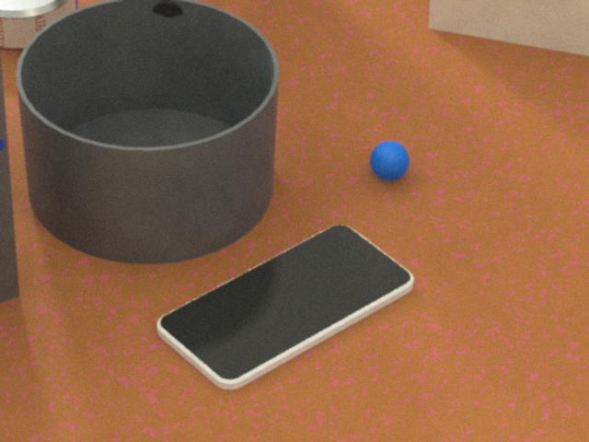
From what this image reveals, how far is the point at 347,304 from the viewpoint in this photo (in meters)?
1.445

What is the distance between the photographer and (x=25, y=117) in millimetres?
1467

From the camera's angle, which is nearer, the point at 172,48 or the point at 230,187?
the point at 230,187

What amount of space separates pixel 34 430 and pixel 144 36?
0.326 meters

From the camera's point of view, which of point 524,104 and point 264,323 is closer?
point 264,323

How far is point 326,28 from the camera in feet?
5.553

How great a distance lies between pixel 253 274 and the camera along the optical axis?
1465mm

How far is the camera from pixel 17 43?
1655 millimetres

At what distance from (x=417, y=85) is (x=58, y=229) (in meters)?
0.299

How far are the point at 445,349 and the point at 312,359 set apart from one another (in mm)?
84

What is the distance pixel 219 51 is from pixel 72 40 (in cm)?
10.0

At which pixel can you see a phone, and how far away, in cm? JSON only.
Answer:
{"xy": [283, 306], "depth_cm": 144.3}

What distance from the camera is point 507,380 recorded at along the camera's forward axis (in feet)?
4.613

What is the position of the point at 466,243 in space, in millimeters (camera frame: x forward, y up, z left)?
(1506, -15, -112)

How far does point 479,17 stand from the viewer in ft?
5.499

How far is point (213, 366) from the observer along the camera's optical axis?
1399 mm

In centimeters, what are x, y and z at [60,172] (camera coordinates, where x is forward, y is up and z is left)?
(145.8, 3.1, 14.9)

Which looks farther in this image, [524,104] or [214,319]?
[524,104]
